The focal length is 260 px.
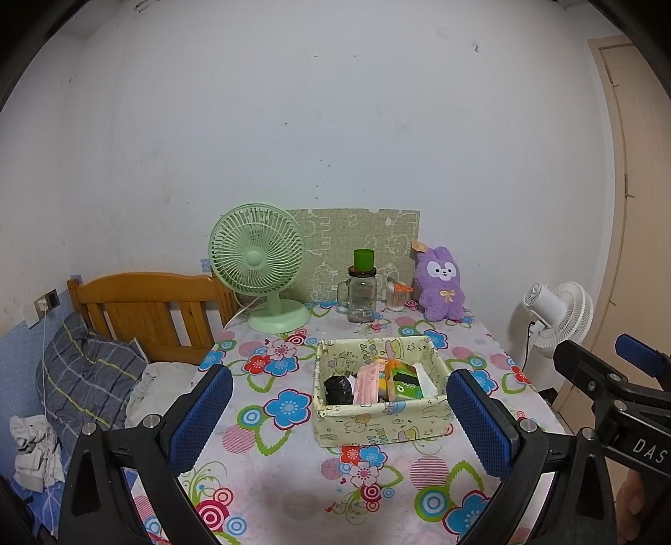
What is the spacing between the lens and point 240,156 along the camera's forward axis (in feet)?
2.060

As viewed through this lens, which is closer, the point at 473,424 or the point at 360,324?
the point at 473,424

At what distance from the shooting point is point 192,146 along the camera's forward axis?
0.601 meters

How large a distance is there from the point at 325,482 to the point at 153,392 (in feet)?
1.651

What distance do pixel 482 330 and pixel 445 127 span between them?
594mm

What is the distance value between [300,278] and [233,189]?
1.115 ft

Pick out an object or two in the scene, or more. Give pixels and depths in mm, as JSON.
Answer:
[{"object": "fabric box", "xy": [380, 426], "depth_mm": 304}, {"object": "green fan", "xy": [258, 256], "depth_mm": 508}, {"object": "floral table", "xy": [269, 474], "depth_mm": 283}]

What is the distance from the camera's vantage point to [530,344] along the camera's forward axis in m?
0.715

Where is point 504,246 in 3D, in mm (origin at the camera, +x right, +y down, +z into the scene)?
(570, -159, 743)

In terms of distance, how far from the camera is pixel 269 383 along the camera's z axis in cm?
46.3

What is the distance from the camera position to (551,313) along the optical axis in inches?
25.01

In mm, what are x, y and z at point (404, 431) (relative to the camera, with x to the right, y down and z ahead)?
(92, 192, 313)

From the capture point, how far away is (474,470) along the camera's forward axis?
10.41 inches

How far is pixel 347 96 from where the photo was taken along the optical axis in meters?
0.568

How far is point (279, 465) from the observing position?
29.8 centimetres

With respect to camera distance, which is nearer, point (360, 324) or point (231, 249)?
point (231, 249)

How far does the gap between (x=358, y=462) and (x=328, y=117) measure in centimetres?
78.1

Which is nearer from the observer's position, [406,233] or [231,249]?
[231,249]
